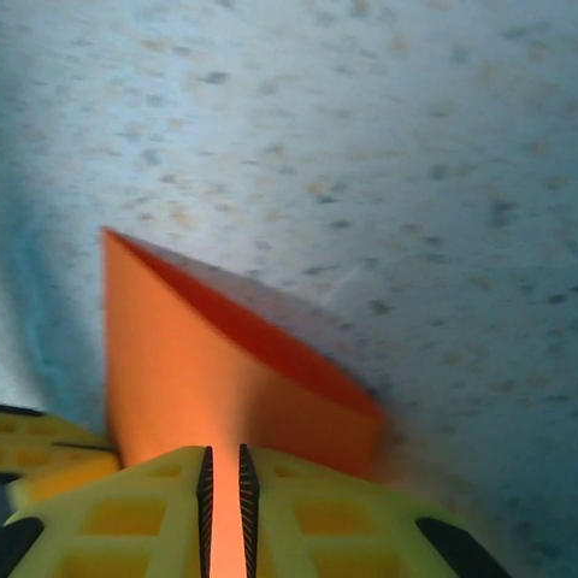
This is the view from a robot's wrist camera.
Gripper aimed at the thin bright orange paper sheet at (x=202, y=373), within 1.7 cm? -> yes
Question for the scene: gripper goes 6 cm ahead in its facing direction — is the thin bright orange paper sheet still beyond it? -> no
